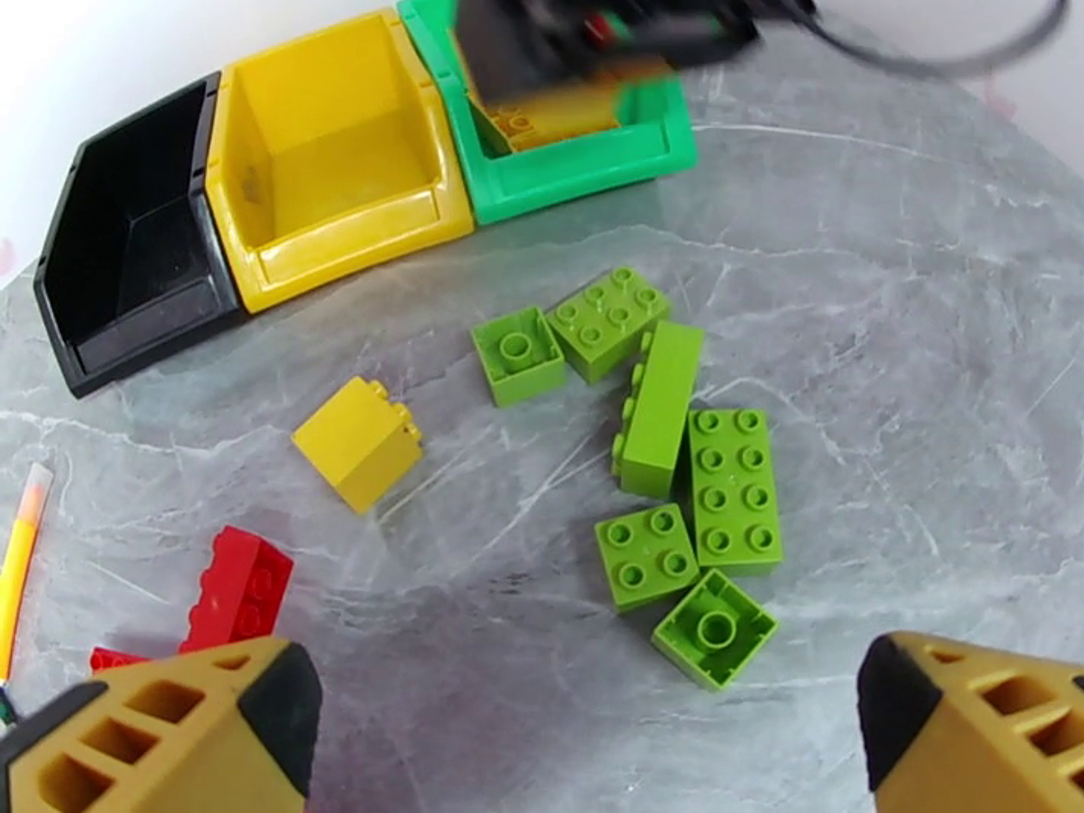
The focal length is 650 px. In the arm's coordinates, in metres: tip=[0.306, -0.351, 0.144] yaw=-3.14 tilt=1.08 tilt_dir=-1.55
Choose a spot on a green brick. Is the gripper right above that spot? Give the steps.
Green brick: pixel (713, 634)
Where the gripper would land: (602, 717)
Error right in the picture ≈ 0.039 m
Error up in the picture ≈ 0.029 m
Picture right, in the arm's axes = (cos(yaw), sin(yaw)) = (cos(-3.14), sin(-3.14)) = (-1.000, -0.002)
Picture up, in the arm's axes = (-sin(yaw), cos(yaw)) = (0.002, -1.000)
Move = error right * picture right + error up * picture up = 0.039 * (-1.000, -0.002) + 0.029 * (0.002, -1.000) = (-0.039, -0.029) m
Target = tip + move = (0.306, -0.351) + (-0.039, -0.029) = (0.267, -0.380) m
Length of the move = sqrt((-0.039)^2 + (-0.029)^2) = 0.049 m
Lined up (within 0.02 m)? 0.049 >= 0.02, so no
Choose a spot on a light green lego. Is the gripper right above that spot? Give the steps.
Light green lego: pixel (661, 381)
Where the gripper would land: (602, 717)
Error right in the picture ≈ 0.023 m
Error up in the picture ≈ 0.122 m
Picture right, in the arm's axes = (cos(yaw), sin(yaw)) = (cos(-3.14), sin(-3.14)) = (-1.000, -0.002)
Picture up, in the arm's axes = (-sin(yaw), cos(yaw)) = (0.002, -1.000)
Move = error right * picture right + error up * picture up = 0.023 * (-1.000, -0.002) + 0.122 * (0.002, -1.000) = (-0.023, -0.122) m
Target = tip + move = (0.306, -0.351) + (-0.023, -0.122) = (0.283, -0.473) m
Length of the move = sqrt((-0.023)^2 + (-0.122)^2) = 0.124 m
Lined up (within 0.02 m)? 0.124 >= 0.02, so no
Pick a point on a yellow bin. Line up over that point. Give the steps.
Yellow bin: pixel (332, 181)
Where the gripper would land: (602, 717)
Error right in the picture ≈ -0.165 m
Error up in the picture ≈ 0.286 m
Picture right, in the arm's axes = (cos(yaw), sin(yaw)) = (cos(-3.14), sin(-3.14)) = (-1.000, -0.002)
Picture up, in the arm's axes = (-sin(yaw), cos(yaw)) = (0.002, -1.000)
Move = error right * picture right + error up * picture up = -0.165 * (-1.000, -0.002) + 0.286 * (0.002, -1.000) = (0.166, -0.286) m
Target = tip + move = (0.306, -0.351) + (0.166, -0.286) = (0.472, -0.637) m
Length of the move = sqrt(0.166^2 + (-0.286)^2) = 0.331 m
Already lined up (within 0.02 m)? 0.331 >= 0.02, so no
